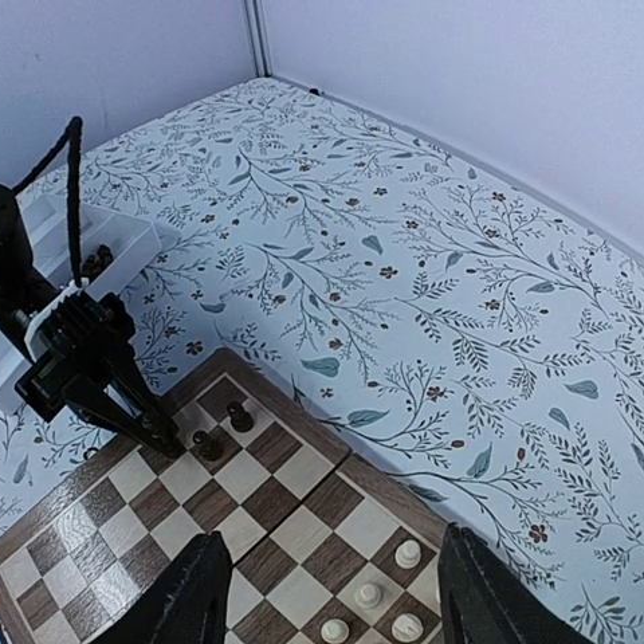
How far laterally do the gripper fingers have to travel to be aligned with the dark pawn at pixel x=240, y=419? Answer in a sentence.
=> To line the gripper up with the dark pawn at pixel x=240, y=419, it needs to move 6.0 centimeters to the left.
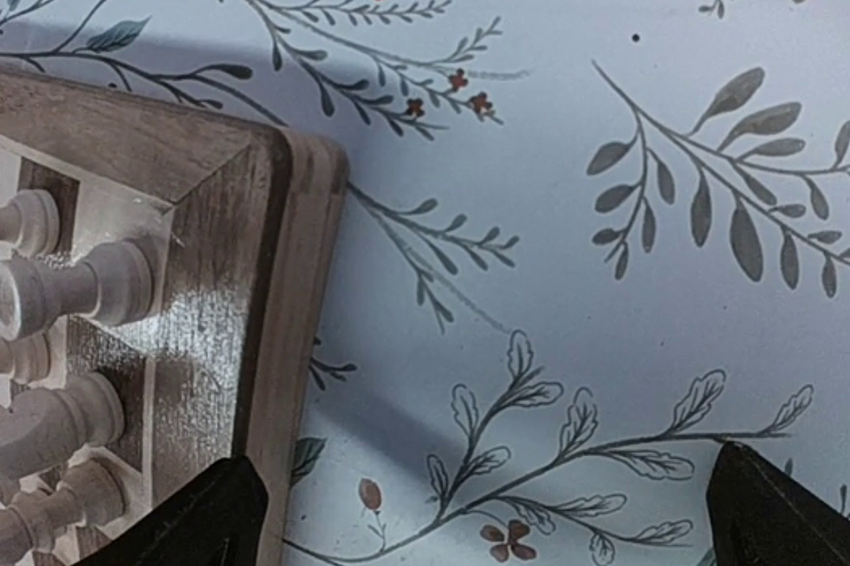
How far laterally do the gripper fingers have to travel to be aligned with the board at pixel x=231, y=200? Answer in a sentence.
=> To line the gripper up with the board at pixel x=231, y=200, it needs to move 4.5 centimeters to the left.
